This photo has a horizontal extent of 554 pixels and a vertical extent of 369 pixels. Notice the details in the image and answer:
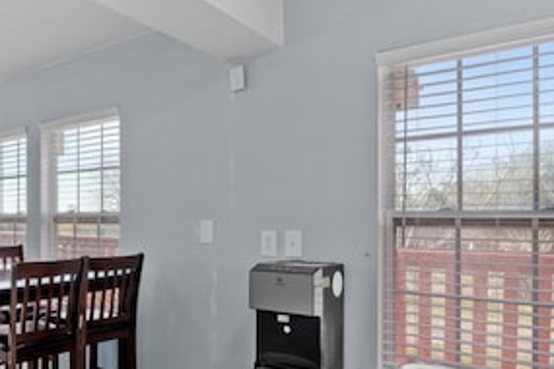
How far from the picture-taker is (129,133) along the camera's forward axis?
324cm

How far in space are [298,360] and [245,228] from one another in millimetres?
795

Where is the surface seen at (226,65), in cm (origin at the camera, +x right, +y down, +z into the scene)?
(-31, -65, 288)

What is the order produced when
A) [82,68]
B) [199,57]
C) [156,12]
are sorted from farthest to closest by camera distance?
[82,68]
[199,57]
[156,12]

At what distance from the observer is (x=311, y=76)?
2.64 metres

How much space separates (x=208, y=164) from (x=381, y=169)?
96cm

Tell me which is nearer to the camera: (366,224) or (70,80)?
(366,224)

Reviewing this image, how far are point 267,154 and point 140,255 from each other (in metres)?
0.93

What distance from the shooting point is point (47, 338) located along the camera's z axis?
241cm

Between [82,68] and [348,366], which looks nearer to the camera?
[348,366]

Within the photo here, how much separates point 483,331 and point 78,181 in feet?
8.67

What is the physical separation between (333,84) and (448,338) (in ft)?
4.02

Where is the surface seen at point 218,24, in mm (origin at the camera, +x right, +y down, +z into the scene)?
(-284, -706, 2352)

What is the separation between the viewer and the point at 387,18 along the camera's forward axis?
2498 mm

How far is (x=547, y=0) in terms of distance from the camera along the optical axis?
2226 millimetres

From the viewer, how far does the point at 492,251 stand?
2.26 m

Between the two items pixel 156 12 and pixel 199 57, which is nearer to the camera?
pixel 156 12

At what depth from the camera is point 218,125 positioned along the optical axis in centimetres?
290

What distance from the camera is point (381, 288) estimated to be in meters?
2.41

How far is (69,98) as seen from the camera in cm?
360

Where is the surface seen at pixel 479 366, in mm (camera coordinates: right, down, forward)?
(771, 737, 2250)

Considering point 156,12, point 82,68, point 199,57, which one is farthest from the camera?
point 82,68

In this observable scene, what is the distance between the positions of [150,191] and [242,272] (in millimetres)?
824
